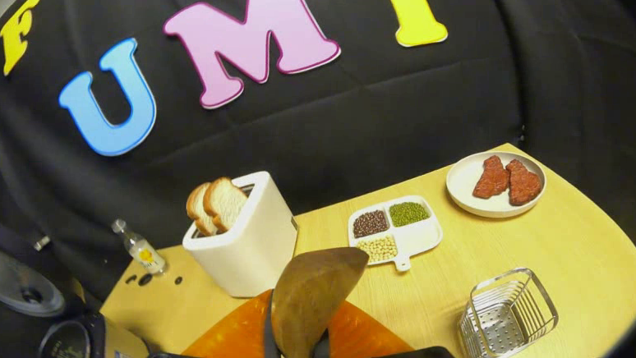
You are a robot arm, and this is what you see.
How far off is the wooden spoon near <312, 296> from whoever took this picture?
90mm

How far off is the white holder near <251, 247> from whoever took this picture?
361mm

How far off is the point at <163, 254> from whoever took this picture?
638mm

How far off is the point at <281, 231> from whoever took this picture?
453mm

